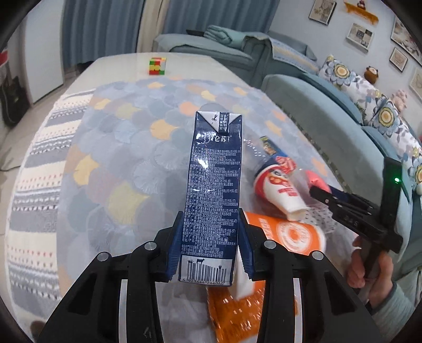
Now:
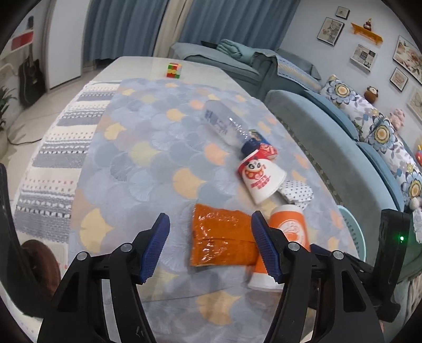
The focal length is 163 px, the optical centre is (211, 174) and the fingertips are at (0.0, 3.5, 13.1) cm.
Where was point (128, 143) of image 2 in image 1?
[104, 190]
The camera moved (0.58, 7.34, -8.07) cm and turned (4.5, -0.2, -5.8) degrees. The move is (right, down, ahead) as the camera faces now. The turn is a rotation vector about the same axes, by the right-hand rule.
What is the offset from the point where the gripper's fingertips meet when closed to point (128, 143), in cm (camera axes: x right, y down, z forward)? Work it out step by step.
Same point in image 1: (104, 190)
Lens distortion: too large to triangulate
Depth ≈ 25.7 cm
Right of the camera ≈ -14.6 cm
Down from the camera ≈ -5.5 cm
Offset = (right, down, depth) − fingertips = (-14.6, -5.5, 25.7) − (0.0, 3.5, 13.1) = (-14.6, -9.0, 12.6) cm
If I closed now, would that point be between the fingertips? no
